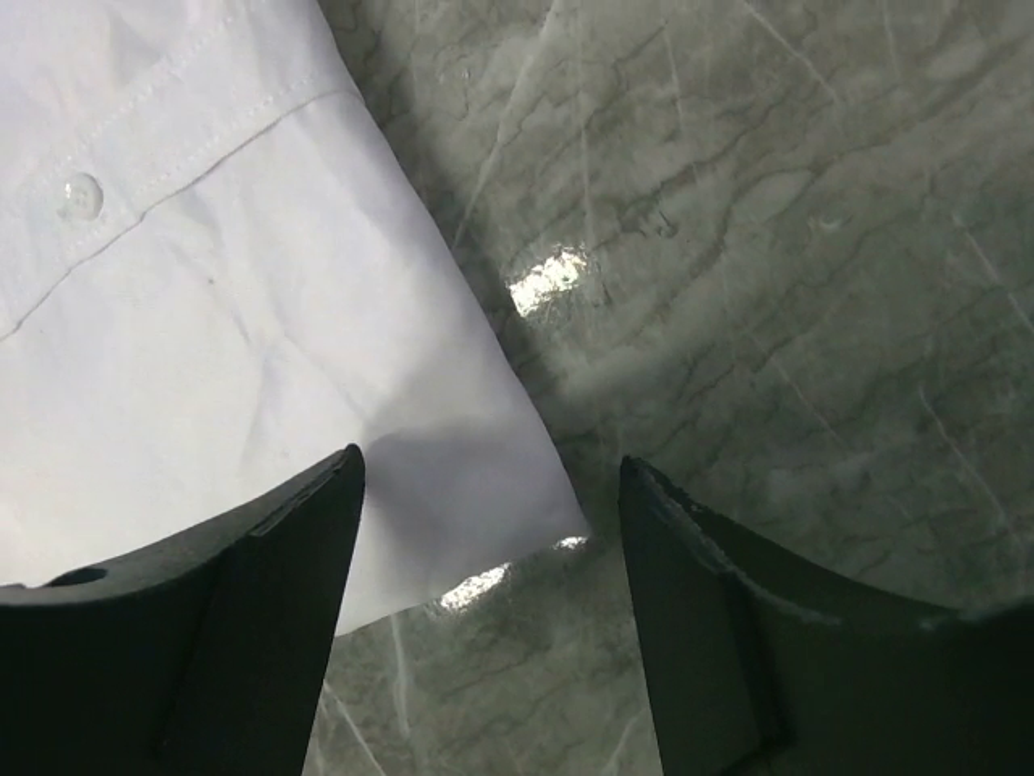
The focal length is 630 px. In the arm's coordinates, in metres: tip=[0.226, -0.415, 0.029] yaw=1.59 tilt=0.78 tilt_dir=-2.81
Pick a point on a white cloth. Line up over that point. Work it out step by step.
White cloth: at (260, 307)
Spot straight below the gripper: (491, 465)
Offset right in the image ≈ -0.061 m
Offset up in the image ≈ 0.036 m
Image right, in the arm's axes = (cos(yaw), sin(yaw)) = (cos(1.59), sin(1.59)) = (-0.019, 1.000)
Image up, in the arm's axes = (-sin(yaw), cos(yaw)) = (-1.000, -0.019)
Move = offset right · image right + offset up · image up = -0.061 · (-0.019, 1.000) + 0.036 · (-1.000, -0.019) = (-0.035, -0.062) m
New position = tip + move = (0.226, -0.415) + (-0.035, -0.062) = (0.191, -0.477) m
Distance to move = √((-0.035)² + (-0.062)²) = 0.071 m
Already lined up (within 0.02 m)? 0.071 ≥ 0.02, so no
